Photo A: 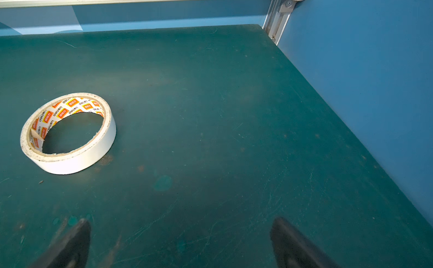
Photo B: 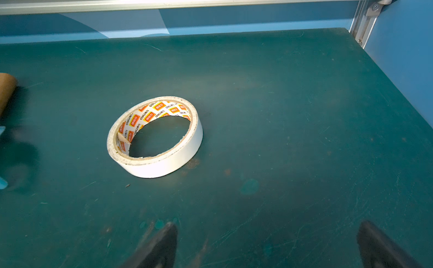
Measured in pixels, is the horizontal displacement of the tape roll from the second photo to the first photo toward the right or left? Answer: left
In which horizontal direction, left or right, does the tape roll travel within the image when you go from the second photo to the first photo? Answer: left
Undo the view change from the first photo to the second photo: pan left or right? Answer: right
